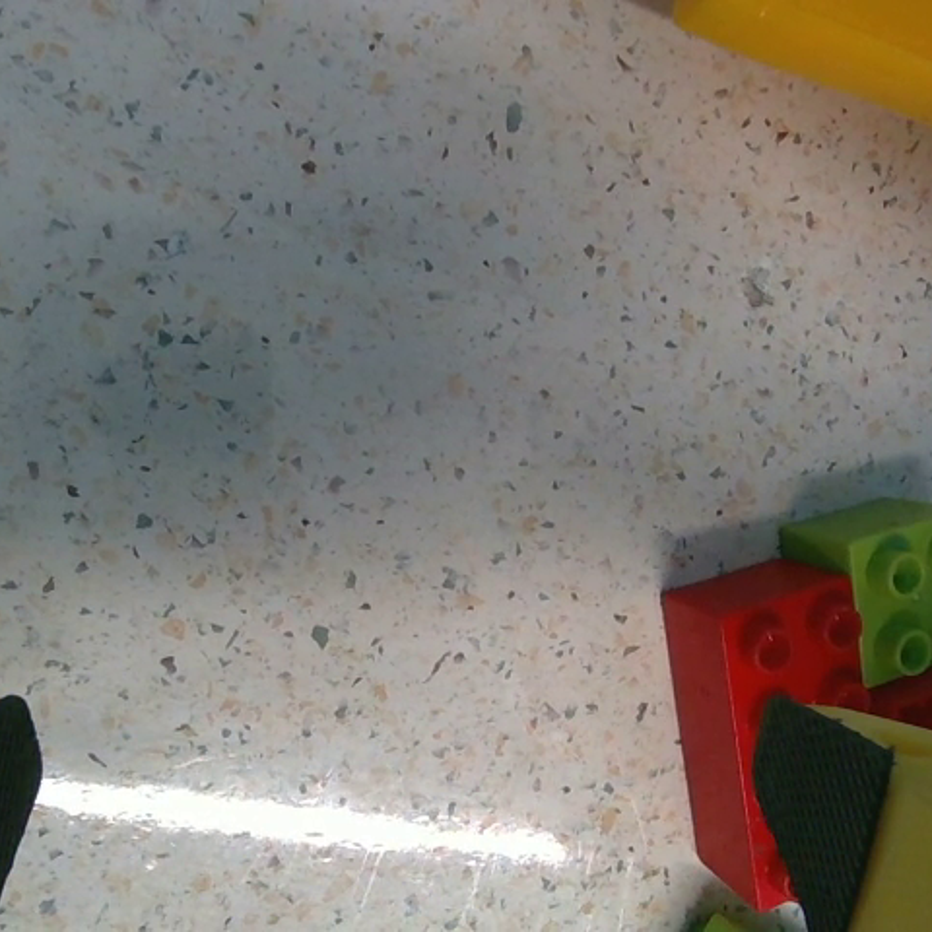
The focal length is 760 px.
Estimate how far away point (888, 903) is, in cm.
7.0
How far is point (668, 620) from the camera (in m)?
0.159
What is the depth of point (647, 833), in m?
0.165
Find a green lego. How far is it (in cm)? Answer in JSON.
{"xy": [911, 554], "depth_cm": 14.7}
